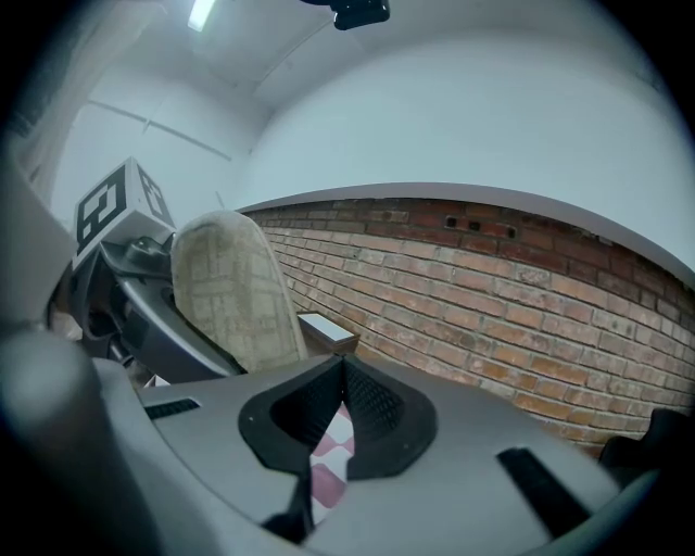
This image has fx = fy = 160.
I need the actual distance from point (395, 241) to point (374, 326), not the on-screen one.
about 12.7 in
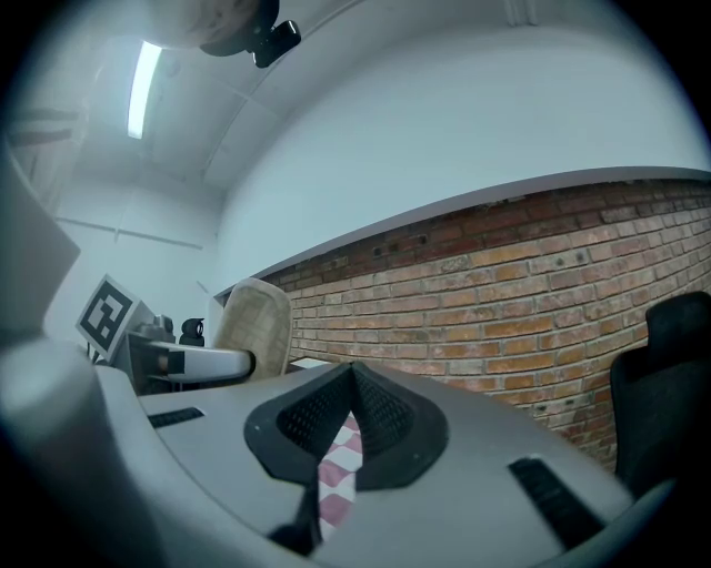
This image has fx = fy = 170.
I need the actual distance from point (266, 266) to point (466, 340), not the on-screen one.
about 42.3 in
